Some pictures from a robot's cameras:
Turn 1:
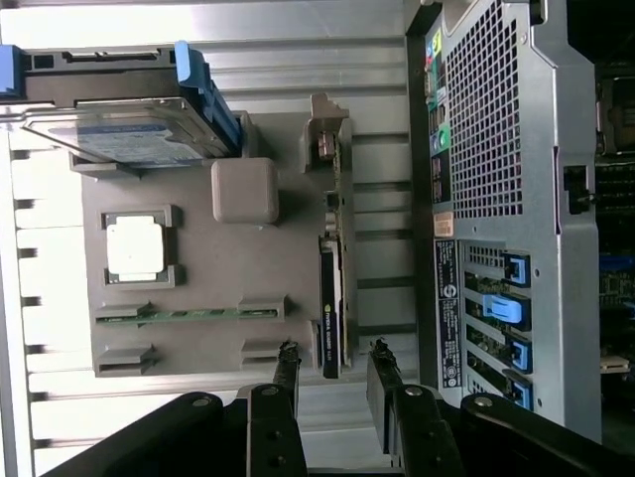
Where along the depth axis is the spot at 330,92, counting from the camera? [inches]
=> Estimated at 12.6 in.
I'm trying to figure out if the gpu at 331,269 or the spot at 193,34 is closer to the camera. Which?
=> Looks like the gpu at 331,269.
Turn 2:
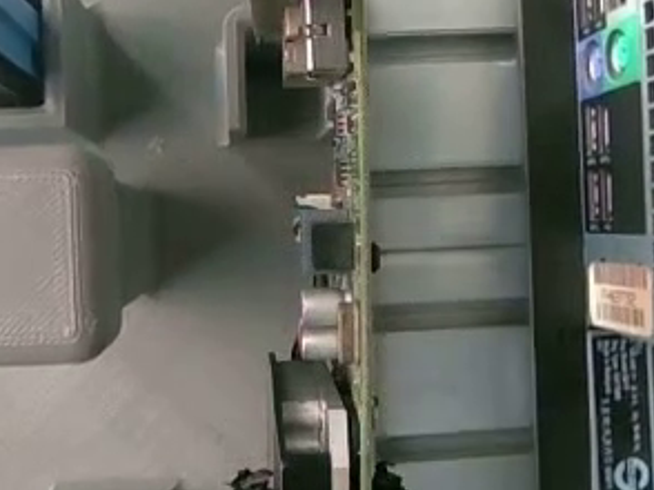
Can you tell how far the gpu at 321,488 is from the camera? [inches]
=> 5.3 in from the camera.
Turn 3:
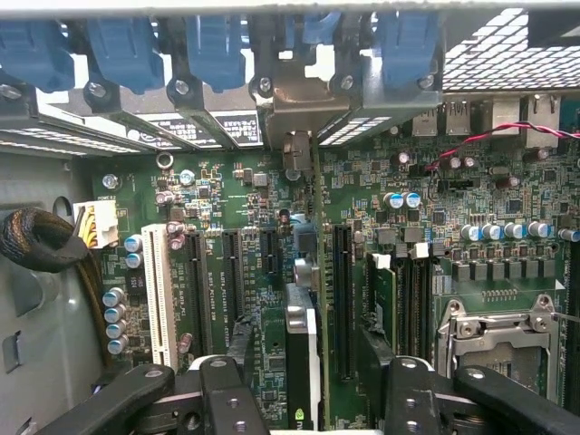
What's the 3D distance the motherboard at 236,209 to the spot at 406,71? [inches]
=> It's about 5.3 in.
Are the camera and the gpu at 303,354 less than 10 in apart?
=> Yes.
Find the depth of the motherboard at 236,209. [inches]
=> Estimated at 7.9 in.
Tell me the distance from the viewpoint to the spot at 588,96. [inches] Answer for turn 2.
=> Around 9.6 in.
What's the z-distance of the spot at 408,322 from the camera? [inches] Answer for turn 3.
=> Depth: 8.1 in.
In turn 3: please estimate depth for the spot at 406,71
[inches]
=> 3.2 in from the camera.
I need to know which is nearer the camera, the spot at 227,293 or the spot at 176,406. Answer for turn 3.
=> the spot at 176,406
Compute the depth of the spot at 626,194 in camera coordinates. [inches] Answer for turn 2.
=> I'd say 8.8 in.
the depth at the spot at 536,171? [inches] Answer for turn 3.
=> Estimated at 8.1 in.
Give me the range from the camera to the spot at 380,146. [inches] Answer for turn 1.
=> Roughly 12.7 in.
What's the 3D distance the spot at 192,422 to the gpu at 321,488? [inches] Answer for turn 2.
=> 5.0 in or so.
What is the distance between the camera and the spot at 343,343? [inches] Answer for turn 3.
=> About 8.1 in.
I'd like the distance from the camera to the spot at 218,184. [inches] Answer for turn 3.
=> Somewhere near 7.8 in.
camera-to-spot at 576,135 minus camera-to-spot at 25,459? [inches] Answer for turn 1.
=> Roughly -6.6 in.
